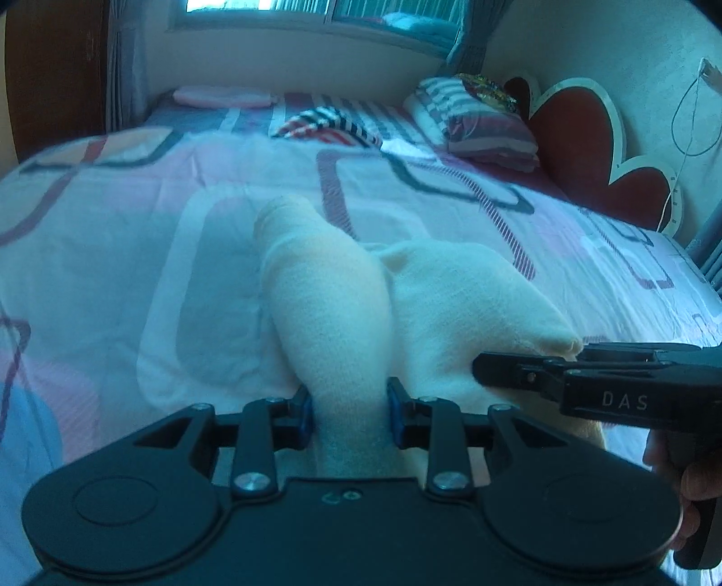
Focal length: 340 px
estimated depth of the point at [261, 474] (m): 0.062
camera range to the point at [98, 411] (m): 0.148
nearer to lens (the point at [148, 70] / the point at [384, 98]): point at [148, 70]
the point at [159, 298] z-depth (m): 0.215
camera proximity the point at [344, 17] vs the point at [507, 488]: point at [507, 488]
3D distance between the point at [384, 98] and the point at [148, 70] (m): 1.376
